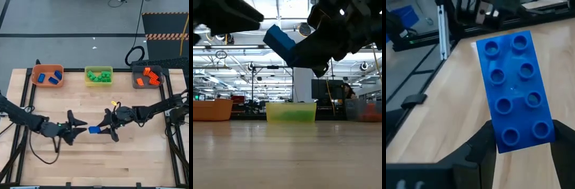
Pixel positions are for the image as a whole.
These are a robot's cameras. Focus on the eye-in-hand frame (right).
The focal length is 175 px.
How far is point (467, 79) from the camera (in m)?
0.380
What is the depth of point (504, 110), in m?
0.096
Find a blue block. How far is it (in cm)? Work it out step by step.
Position in the image: (516, 89)
Endpoints: (504, 35), (527, 147)
Size in pixels = √((527 - 504)² + (147 - 35)²) = 114 px
Actual size ≈ 6.5 cm
Depth = focal length · actual size / size in pixels = 175 · 6.5 / 114 = 10.0 cm
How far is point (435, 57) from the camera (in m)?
0.592
